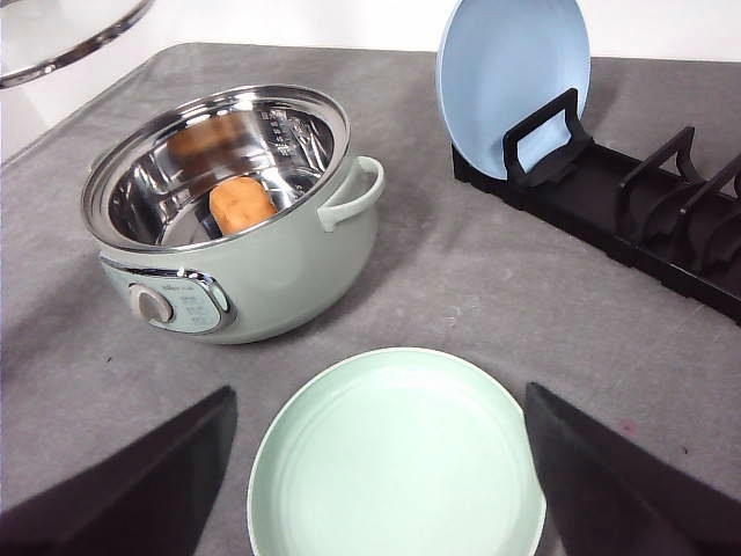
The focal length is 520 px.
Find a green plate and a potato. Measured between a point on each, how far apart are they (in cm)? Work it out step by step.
Green plate: pixel (397, 458), depth ≈ 37.8 cm
Potato: pixel (241, 205), depth ≈ 46.6 cm
Difference in the image plane ≈ 23.7 cm
Depth difference = 46.6 − 37.8 = 8.8 cm
Total distance = √(difference in the image plane² + depth difference²) = √(23.7² + 8.8²) = 25.3 cm
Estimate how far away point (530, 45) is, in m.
0.541
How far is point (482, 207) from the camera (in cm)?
55.3
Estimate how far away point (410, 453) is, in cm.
37.8
